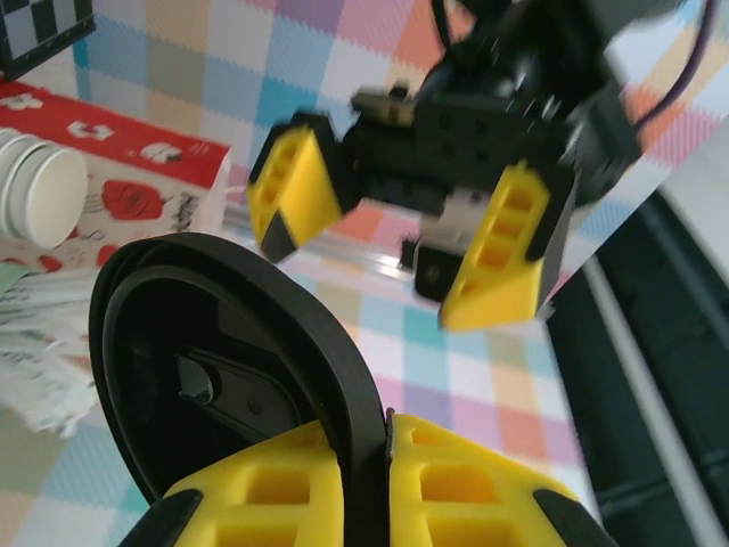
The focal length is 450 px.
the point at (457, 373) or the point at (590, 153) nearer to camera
The point at (590, 153), I think.
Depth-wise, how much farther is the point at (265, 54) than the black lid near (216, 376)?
Roughly 53.9 cm.
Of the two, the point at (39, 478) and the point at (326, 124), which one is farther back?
the point at (39, 478)
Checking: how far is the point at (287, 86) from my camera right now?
Maybe 68.2 cm.
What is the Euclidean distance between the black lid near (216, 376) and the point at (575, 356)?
Approximately 267.0 cm.
